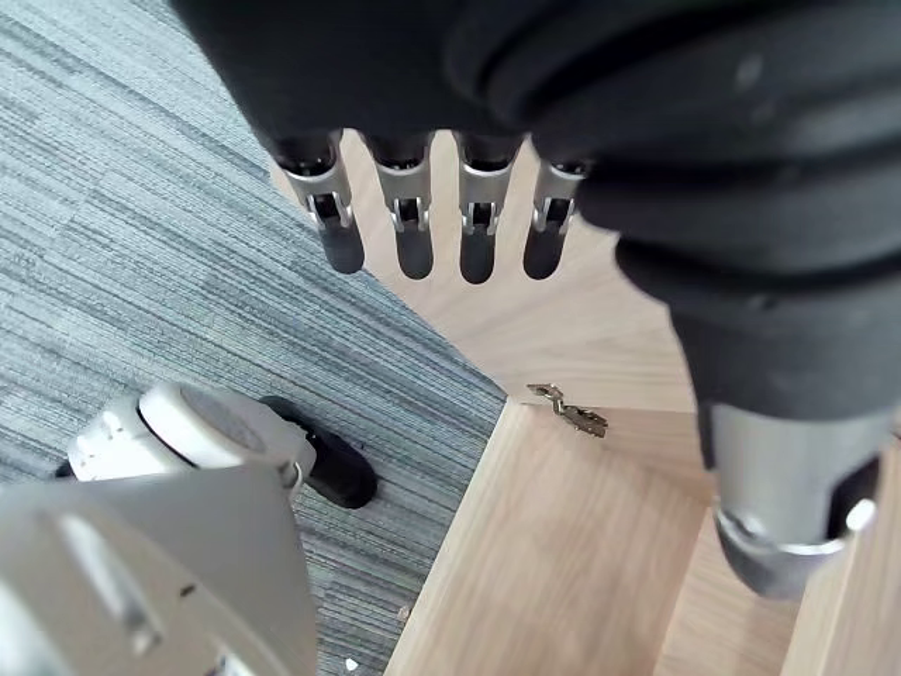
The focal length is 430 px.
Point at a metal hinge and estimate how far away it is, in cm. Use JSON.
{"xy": [569, 411], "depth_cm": 49.3}
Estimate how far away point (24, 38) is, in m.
0.492
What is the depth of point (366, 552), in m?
0.572
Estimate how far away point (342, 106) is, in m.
0.064
